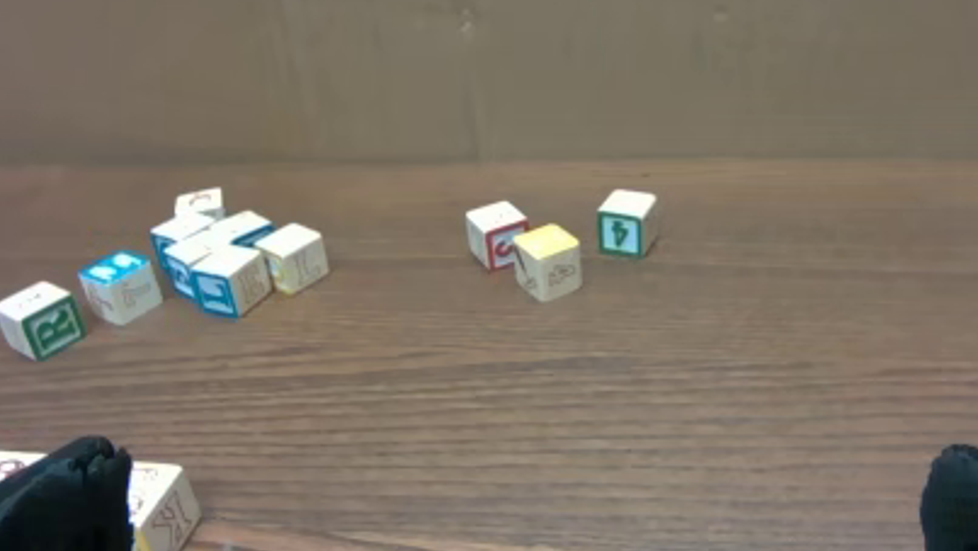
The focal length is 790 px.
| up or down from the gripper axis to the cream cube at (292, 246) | Down. |
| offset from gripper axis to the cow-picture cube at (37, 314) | 0.286 metres left and 0.171 metres down. |
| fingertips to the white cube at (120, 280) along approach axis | 0.325 metres. |
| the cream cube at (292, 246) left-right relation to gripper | Left. |
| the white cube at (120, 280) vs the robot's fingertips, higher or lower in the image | Higher. |
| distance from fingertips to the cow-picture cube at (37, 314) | 0.444 metres. |
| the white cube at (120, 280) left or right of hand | Left. |
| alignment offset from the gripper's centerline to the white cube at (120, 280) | 0.254 metres left and 0.167 metres down. |
